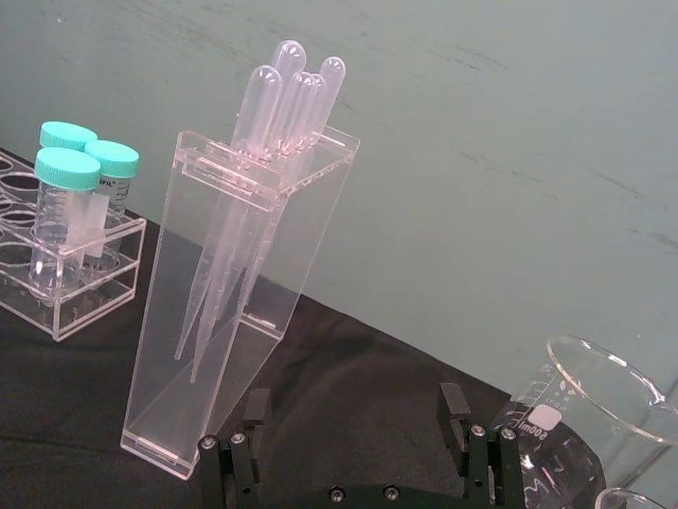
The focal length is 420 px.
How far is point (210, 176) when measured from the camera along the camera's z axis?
0.538 ft

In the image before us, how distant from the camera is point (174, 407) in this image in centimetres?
22.3

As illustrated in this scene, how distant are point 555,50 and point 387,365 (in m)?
0.525

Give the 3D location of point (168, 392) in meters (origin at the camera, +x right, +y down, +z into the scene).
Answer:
(-0.089, 0.072, 0.219)

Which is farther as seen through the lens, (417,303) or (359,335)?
(417,303)

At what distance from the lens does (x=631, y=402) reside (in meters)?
0.296

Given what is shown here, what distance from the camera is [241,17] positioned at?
70.8 centimetres

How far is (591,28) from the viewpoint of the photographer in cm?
58.0

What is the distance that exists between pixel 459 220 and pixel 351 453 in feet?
1.703

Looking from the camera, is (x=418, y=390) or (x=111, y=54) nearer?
(x=418, y=390)

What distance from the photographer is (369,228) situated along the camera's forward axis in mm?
790

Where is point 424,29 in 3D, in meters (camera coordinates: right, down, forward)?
(0.133, -0.347, 0.635)

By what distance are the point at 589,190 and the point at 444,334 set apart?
367mm

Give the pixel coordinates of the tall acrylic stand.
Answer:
(238,308)

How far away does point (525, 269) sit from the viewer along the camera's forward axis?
2.389 ft

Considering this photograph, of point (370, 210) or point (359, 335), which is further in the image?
point (370, 210)

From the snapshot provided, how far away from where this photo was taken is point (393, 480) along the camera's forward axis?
291 mm

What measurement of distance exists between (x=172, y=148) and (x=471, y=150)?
57.5cm
